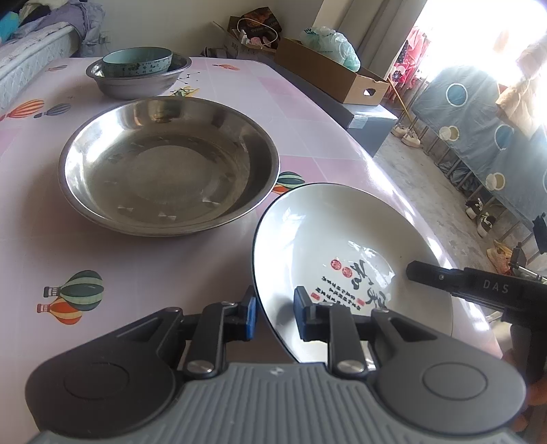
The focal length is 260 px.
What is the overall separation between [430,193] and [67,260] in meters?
1.86

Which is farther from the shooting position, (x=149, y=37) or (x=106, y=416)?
(x=149, y=37)

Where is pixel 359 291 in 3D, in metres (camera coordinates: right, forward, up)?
(0.065, 0.188, -0.045)

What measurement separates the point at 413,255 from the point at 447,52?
8.081 ft

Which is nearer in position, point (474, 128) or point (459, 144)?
point (474, 128)

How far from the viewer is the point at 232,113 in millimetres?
253

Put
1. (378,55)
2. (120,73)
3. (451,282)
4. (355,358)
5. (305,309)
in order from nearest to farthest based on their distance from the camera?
(355,358), (305,309), (451,282), (120,73), (378,55)

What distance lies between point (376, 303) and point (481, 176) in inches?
83.79

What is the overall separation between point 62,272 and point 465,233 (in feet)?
6.25

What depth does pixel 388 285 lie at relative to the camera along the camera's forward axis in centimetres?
19.8

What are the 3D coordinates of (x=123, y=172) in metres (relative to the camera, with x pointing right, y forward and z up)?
(-0.140, 0.200, 0.056)

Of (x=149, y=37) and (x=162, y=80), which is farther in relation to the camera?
(x=149, y=37)

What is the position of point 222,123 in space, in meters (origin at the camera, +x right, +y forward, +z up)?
(-0.058, 0.255, 0.119)

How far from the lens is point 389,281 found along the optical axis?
19.9 centimetres

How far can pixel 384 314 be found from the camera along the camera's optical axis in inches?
3.52

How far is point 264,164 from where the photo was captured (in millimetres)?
222

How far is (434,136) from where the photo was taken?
1.88 meters

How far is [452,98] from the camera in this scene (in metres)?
1.54

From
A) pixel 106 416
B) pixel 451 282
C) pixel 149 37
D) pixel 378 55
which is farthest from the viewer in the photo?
pixel 149 37

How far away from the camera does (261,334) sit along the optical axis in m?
0.16

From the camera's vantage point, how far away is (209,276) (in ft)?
0.57

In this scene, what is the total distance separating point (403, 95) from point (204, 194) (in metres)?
2.66

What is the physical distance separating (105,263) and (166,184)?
0.09 m
